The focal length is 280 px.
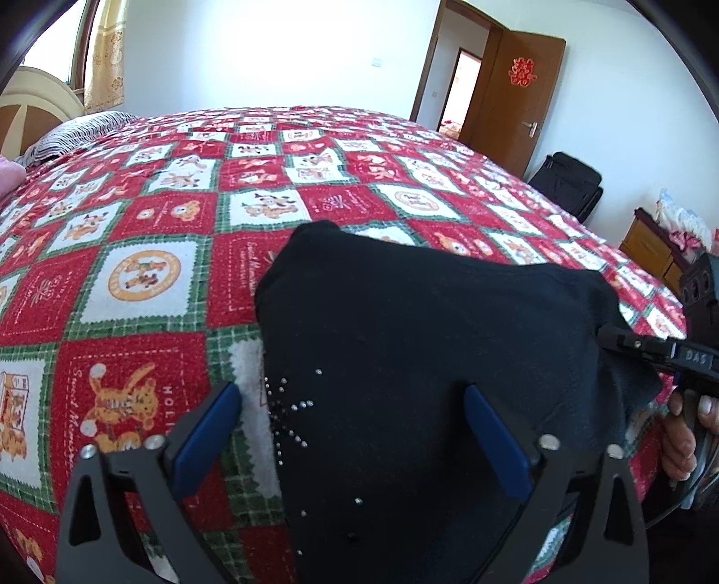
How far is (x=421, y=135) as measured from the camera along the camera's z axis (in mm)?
802

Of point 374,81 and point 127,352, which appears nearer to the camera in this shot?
point 127,352

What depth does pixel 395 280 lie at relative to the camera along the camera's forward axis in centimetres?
13.1

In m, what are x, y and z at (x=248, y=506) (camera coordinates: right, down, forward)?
(-0.038, 0.074, 0.077)

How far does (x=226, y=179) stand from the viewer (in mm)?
276

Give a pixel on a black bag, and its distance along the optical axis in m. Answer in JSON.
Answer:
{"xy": [566, 184], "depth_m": 1.517}

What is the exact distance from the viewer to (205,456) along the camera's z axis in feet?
0.243

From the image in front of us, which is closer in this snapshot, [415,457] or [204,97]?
[415,457]

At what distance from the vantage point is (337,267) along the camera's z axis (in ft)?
0.413

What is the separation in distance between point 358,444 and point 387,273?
79 mm

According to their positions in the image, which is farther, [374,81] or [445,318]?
[374,81]

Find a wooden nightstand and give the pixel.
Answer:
(647, 247)

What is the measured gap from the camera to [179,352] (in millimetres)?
114

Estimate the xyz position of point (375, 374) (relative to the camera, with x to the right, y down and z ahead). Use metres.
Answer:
(0.010, 0.027, 0.105)

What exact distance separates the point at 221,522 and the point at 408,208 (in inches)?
11.67

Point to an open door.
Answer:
(517, 90)

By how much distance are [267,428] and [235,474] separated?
0.024m

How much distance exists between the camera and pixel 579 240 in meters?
0.383

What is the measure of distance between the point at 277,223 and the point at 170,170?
0.219 meters

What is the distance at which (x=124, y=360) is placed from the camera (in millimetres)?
99
